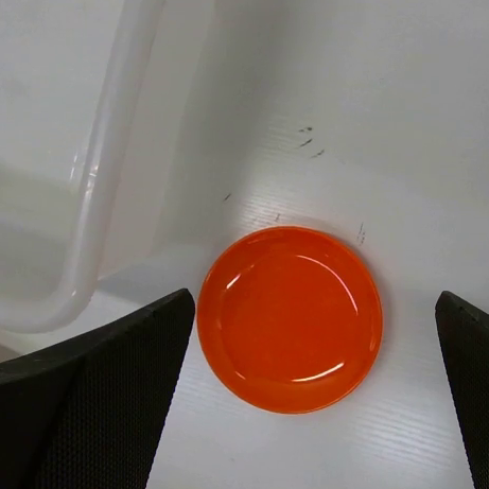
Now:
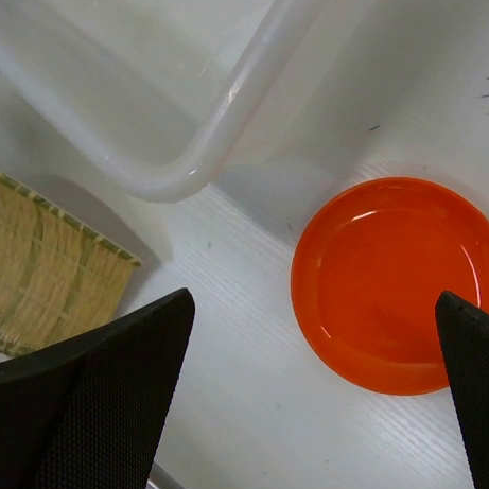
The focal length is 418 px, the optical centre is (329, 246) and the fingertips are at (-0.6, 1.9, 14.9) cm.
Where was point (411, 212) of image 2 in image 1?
[279, 256]
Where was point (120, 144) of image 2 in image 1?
[2, 294]
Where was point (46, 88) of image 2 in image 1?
out of view
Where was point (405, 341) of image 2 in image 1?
[312, 358]
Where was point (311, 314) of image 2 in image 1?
[227, 367]
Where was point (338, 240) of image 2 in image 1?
[228, 299]
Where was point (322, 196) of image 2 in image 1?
[203, 267]
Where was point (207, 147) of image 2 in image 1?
[78, 270]
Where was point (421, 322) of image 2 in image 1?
[320, 339]
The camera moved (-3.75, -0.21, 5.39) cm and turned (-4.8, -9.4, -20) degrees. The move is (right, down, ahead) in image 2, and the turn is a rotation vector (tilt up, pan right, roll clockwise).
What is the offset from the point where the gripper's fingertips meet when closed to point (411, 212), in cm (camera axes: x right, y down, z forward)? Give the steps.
Match in image 1: (279, 256)
Lens distortion: small
Without the rotation = (279, 256) rotated by (4.8, 9.4, 20) degrees = (352, 216)
Parallax in x = 352 - 411 = -59 px
Pixels from centre = 352 - 329 = 23 px
Depth = (focal length · move right - pixels from centre · move ahead) / parallax = (418 · (-3.75) - 23 · 5.39) / (-59) = (-1567.5 - 123.97) / (-59) = -1691.47 / (-59) = 28.7 cm
Right of the camera = (x - centre x) · depth / focal length = (411 - 329) · 28.7 / 418 = 5.6 cm
Down from the camera = (y - centre y) · depth / focal length = (212 - 246) · 28.7 / 418 = -2.3 cm
From the fingertips = (right, down, depth) - fingertips = (5.6, -2.3, 28.7) - (-0.6, 1.9, 14.9) = (6.2, -4.2, 13.8) cm
Between the fingers? no
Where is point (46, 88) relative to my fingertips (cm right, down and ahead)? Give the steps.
Match in image 1: out of view, so can't triangulate
Depth ≈ 22.0 cm
Right of the camera ≈ -15.2 cm
Down from the camera ≈ -8.4 cm
From the fingertips = (right, down, depth) - fingertips = (-15.2, -8.4, 22.0) - (-0.6, 1.9, 14.9) = (-14.6, -10.3, 7.1) cm
Between the fingers? no
